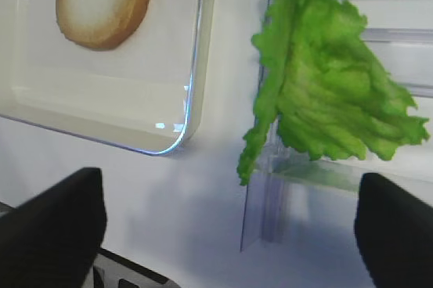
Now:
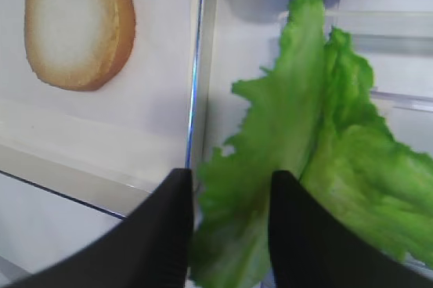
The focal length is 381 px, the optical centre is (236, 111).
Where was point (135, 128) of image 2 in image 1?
[146, 79]
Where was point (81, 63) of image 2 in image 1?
[103, 21]
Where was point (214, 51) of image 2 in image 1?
[215, 8]
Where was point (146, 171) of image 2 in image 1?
[154, 116]
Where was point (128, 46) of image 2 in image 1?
[143, 7]
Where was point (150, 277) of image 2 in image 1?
on the gripper
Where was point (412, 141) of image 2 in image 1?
hidden
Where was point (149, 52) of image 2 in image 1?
[161, 13]
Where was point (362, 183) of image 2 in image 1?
[315, 56]
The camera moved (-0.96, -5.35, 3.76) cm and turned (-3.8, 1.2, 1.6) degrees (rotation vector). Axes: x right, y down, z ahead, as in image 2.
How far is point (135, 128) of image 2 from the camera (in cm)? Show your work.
Same point in image 1: (146, 79)
Lens distortion: small
Without the rotation = (146, 79) rotated by (3.8, -1.2, -1.6) degrees = (136, 56)
Disparity in y = 56 − 128 = -72 px
Pixels from centre = 56 − 111 = -55 px
Depth = (focal length × move down − pixels from centre × move ahead) ÷ disparity = (381 × (-5.35) − (-55) × 3.76) ÷ (-72) = (-2038.35 − (-206.8)) ÷ (-72) = -1831.55 ÷ (-72) = 25.4 cm
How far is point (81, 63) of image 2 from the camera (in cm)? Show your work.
Same point in image 1: (103, 21)
Lens distortion: small
Without the rotation = (103, 21) rotated by (3.8, -1.2, -1.6) degrees = (89, -3)
Disparity in y = -3 − 63 = -66 px
Pixels from centre = -3 − 111 = -114 px
Depth = (focal length × move down − pixels from centre × move ahead) ÷ disparity = (381 × (-5.35) − (-114) × 3.76) ÷ (-66) = (-2038.35 − (-428.64)) ÷ (-66) = -1609.71 ÷ (-66) = 24.4 cm
